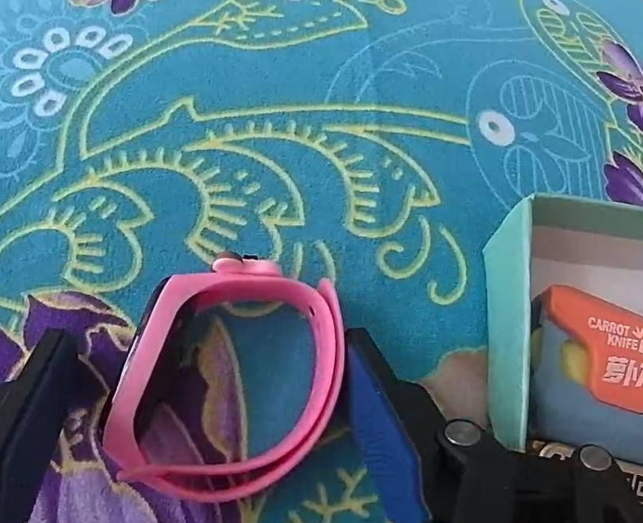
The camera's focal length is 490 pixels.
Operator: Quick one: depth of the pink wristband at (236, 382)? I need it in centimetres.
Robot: 12.0
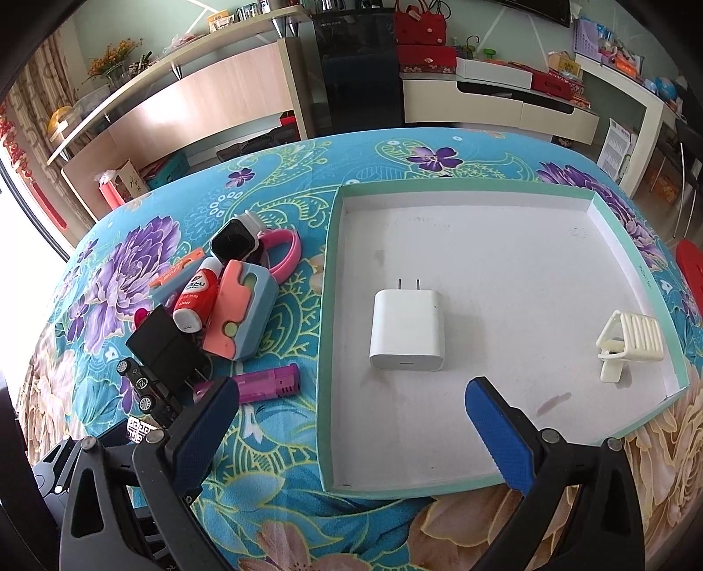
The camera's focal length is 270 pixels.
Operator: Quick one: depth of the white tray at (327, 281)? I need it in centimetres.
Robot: 17.2
